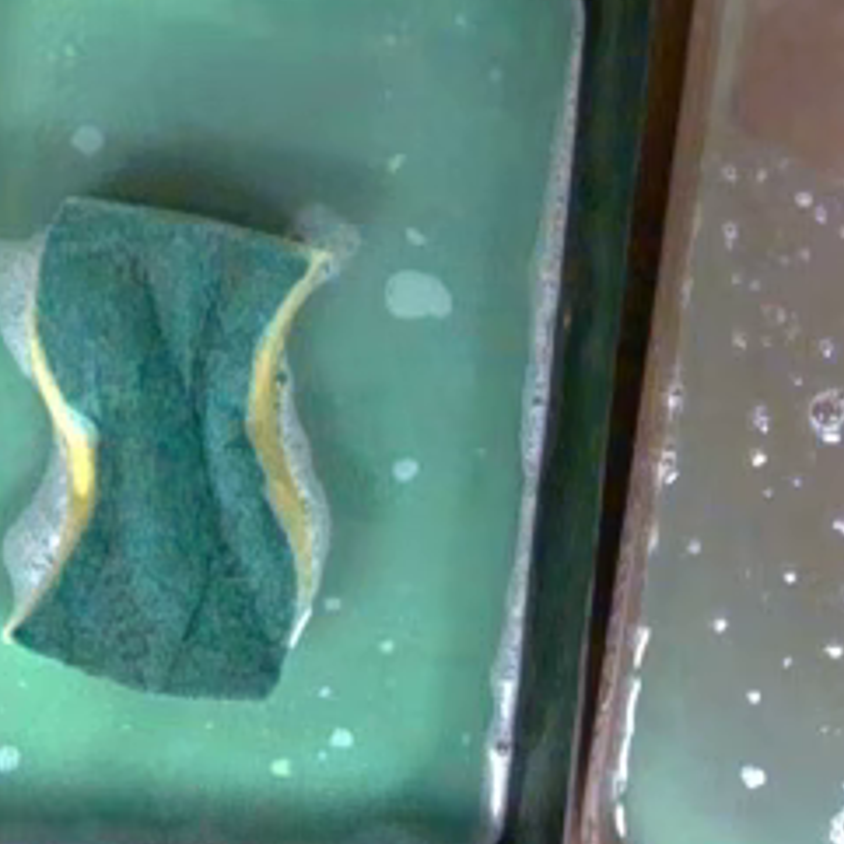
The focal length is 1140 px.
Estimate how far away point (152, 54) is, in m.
0.30
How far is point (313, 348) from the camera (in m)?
0.31
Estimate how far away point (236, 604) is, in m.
0.28
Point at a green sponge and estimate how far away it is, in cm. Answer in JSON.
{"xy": [169, 597], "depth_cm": 27.3}
